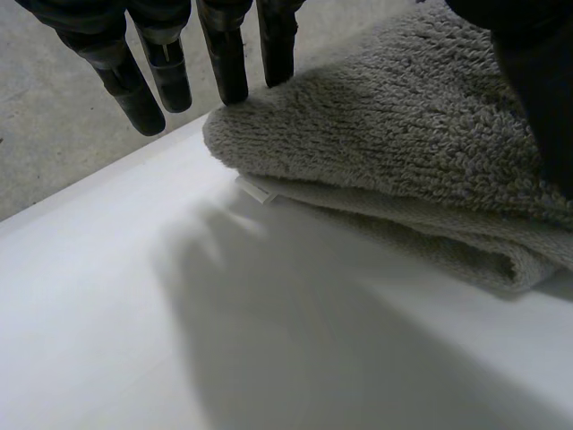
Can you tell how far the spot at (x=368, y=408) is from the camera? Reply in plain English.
Its depth is about 0.166 metres.
